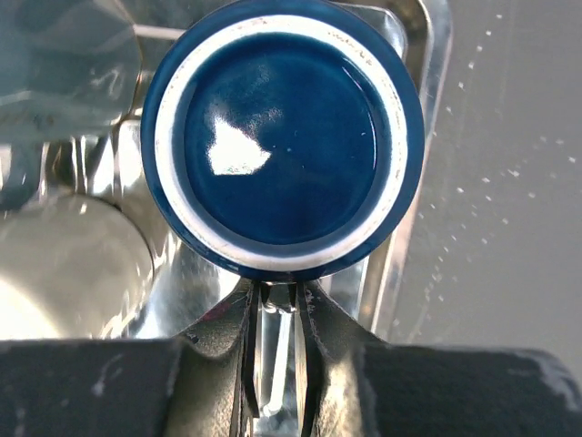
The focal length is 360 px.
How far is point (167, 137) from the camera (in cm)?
9.8
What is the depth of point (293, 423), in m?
0.262
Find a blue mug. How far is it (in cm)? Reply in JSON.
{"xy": [284, 129], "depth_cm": 10.1}
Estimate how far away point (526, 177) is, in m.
0.209
